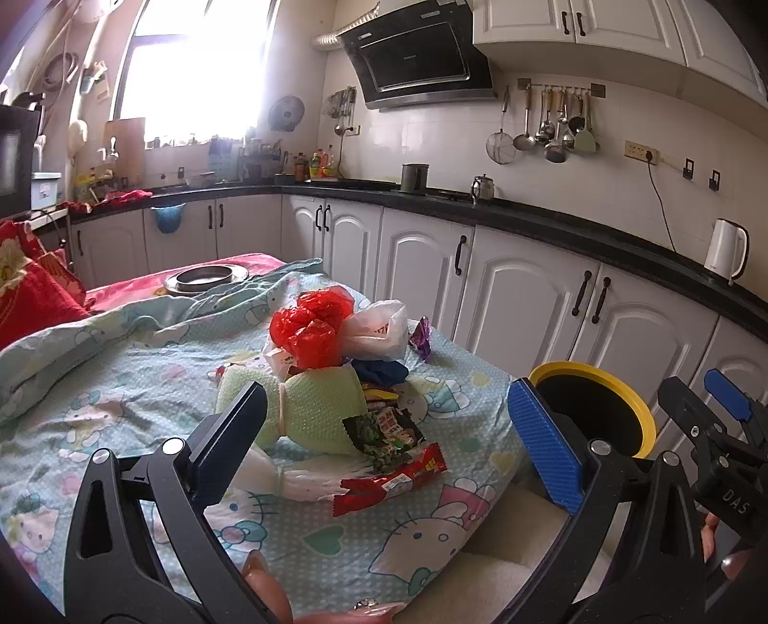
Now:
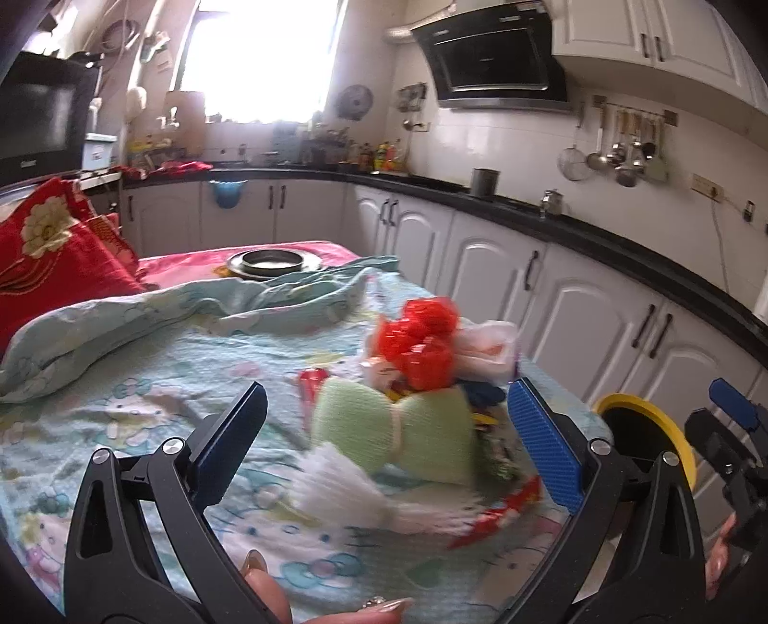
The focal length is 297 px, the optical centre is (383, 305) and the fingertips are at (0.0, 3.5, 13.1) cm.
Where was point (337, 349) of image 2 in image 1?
[254, 348]
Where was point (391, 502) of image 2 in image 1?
[280, 470]
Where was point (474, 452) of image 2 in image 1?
[361, 423]
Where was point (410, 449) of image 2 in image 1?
[293, 421]
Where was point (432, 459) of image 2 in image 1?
[316, 430]
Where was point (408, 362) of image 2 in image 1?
[292, 345]
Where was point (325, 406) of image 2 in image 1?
[222, 390]
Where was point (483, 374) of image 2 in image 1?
[373, 351]
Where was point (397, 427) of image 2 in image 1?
[280, 402]
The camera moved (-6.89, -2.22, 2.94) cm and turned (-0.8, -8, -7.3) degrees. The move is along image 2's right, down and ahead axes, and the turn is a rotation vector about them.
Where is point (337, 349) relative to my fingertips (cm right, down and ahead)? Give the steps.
Same point in image 1: (254, 348)
Lens distortion: too large to triangulate
Depth ≈ 36.5 cm
Right of the camera ≈ -5.8 cm
Down from the camera ≈ 5.5 cm
From the fingertips = (right, down, depth) - fingertips = (-5.8, 5.5, 36.5) - (0.0, 3.5, 13.1) = (-5.8, 2.0, 23.4) cm
Between the fingers? no
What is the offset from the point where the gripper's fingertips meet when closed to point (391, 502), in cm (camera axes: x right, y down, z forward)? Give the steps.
Same point in image 1: (280, 470)
Lens distortion: too large to triangulate
Depth ≈ 16.3 cm
Right of the camera ≈ 0.5 cm
Down from the camera ≈ 12.9 cm
From the fingertips = (right, down, depth) - fingertips = (0.5, 12.9, 16.3) - (0.0, 3.5, 13.1) = (0.5, 9.4, 3.2) cm
Between the fingers? no
